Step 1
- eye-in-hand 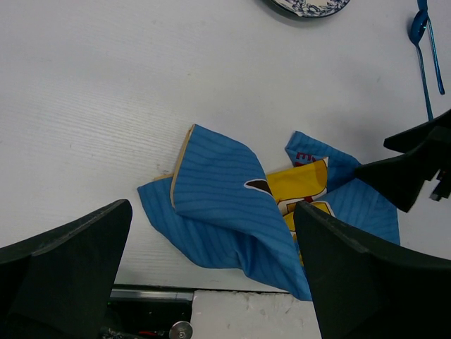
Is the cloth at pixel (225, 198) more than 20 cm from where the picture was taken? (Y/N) Y
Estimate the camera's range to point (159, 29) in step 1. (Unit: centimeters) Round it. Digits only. 33
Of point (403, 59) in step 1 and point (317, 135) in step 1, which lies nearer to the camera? point (317, 135) in step 1
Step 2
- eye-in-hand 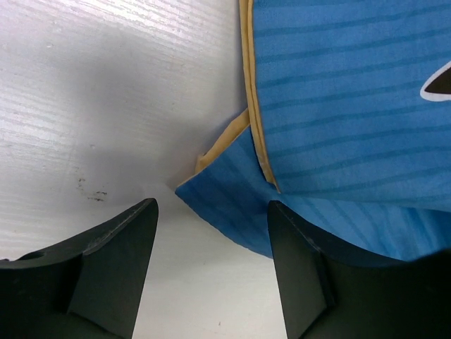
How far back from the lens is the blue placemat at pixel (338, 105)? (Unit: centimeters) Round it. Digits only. 15
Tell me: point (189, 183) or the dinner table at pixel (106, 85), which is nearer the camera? dinner table at pixel (106, 85)
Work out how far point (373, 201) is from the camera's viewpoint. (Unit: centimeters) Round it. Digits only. 17
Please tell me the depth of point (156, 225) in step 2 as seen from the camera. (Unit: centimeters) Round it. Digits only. 15
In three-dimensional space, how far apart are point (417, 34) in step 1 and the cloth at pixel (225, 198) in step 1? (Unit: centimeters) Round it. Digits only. 47
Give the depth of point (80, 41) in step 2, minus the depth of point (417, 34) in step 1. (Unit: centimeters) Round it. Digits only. -37
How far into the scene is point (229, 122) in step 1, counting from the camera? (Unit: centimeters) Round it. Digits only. 36
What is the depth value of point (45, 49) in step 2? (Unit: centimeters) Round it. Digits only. 11
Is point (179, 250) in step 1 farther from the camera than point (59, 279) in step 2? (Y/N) Y
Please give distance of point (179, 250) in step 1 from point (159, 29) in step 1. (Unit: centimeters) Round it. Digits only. 27
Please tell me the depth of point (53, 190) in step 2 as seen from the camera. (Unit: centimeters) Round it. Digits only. 13
